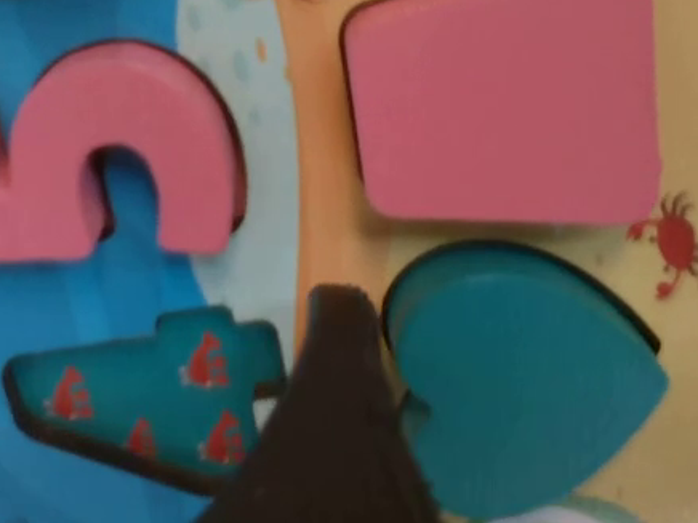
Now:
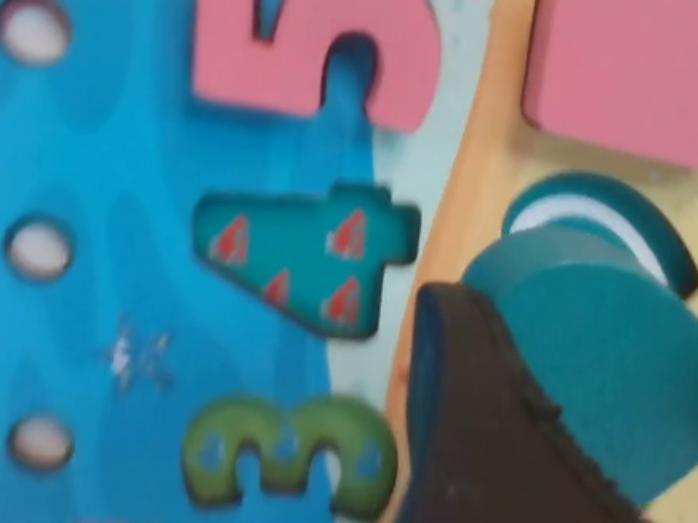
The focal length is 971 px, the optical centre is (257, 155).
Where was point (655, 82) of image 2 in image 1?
[516, 122]
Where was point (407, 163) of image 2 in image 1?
[240, 277]
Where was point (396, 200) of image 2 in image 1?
[240, 322]
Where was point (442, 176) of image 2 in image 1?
[290, 281]
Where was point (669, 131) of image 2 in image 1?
[553, 181]
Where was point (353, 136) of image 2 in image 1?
[163, 259]
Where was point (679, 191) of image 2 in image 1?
[597, 240]
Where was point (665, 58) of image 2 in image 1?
[520, 89]
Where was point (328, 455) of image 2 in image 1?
out of view
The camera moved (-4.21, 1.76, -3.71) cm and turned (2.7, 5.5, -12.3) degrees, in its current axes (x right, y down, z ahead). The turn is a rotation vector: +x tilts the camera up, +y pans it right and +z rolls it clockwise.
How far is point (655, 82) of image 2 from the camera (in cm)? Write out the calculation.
Match in image 1: (516, 122)
Lens distortion: small
Corrected for the turn = (516, 122) rotated by (-2.7, -5.5, 12.3) degrees = (415, 213)
Disparity in x = 415 - 655 = -240 px
Pixels from centre = 415 - 257 = 158 px
Depth = (focal length × move right - pixels from centre × move ahead) / disparity = (971 × (-4.21) - 158 × (-3.71)) / (-240) = (-4087.91 - (-586.18)) / (-240) = -3501.73 / (-240) = 14.6 cm
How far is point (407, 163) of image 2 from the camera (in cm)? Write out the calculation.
Match in image 1: (240, 277)
Lens distortion: small
Corrected for the turn = (240, 277) rotated by (-2.7, -5.5, 12.3) degrees = (116, 308)
Disparity in x = 116 - 407 = -291 px
Pixels from centre = 116 - 257 = -141 px
Depth = (focal length × move right - pixels from centre × move ahead) / disparity = (971 × (-4.21) - (-141) × (-3.71)) / (-291) = (-4087.91 - 523.11) / (-291) = -4611.02 / (-291) = 15.8 cm
